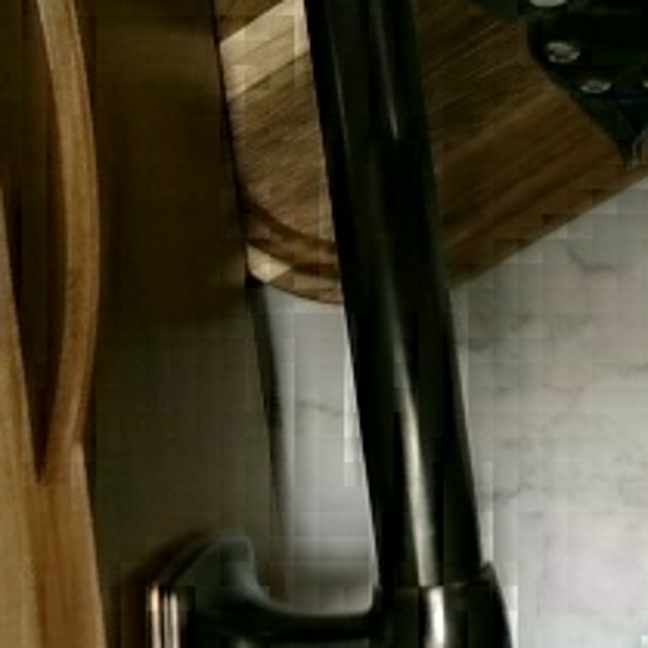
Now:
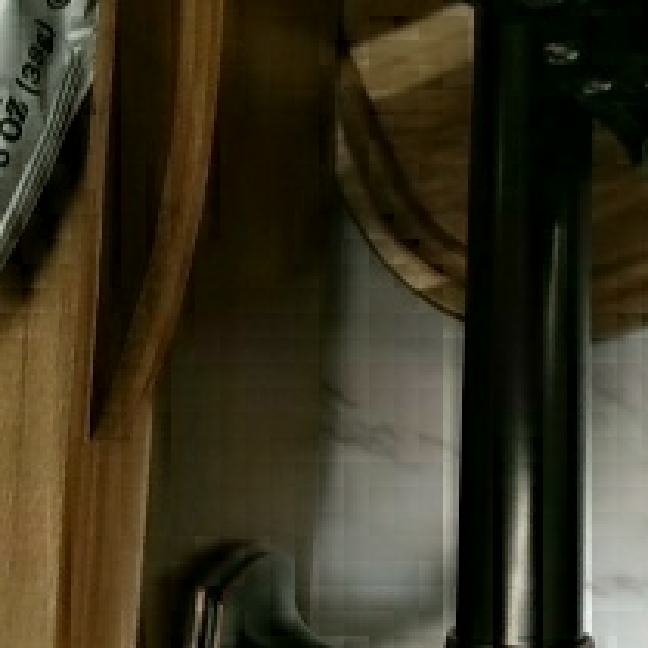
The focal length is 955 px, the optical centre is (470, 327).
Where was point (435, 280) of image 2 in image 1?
[278, 267]
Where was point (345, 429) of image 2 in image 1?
[236, 406]
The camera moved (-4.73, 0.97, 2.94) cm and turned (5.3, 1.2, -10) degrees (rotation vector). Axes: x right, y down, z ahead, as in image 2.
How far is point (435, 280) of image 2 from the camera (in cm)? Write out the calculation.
Match in image 1: (278, 267)
Lens distortion: small
Without the rotation = (278, 267) rotated by (-5.3, -1.2, 10) degrees = (264, 321)
Shift in x = 264 - 435 = -171 px
Pixels from centre = 264 - 470 = -206 px
Depth = (focal length × move right - pixels from centre × move ahead) / shift = (955 × (-4.73) - (-206) × 2.94) / (-171) = (-4517.15 - (-605.64)) / (-171) = -3911.51 / (-171) = 22.9 cm
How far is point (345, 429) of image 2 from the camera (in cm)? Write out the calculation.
Match in image 1: (236, 406)
Lens distortion: small
Without the rotation = (236, 406) rotated by (-5.3, -1.2, 10) degrees = (194, 452)
Shift in x = 194 - 345 = -151 px
Pixels from centre = 194 - 470 = -276 px
Depth = (focal length × move right - pixels from centre × move ahead) / shift = (955 × (-4.73) - (-276) × 2.94) / (-151) = (-4517.15 - (-811.44)) / (-151) = -3705.71 / (-151) = 24.5 cm
